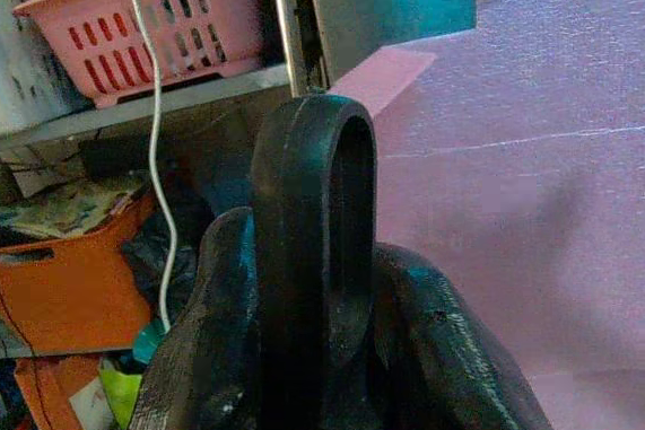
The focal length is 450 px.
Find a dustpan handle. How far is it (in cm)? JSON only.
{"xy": [314, 159], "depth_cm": 6.0}
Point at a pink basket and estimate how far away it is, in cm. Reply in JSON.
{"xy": [201, 15], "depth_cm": 46.5}
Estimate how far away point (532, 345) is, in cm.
30.2
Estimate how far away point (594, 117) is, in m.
0.238
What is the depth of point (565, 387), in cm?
31.1
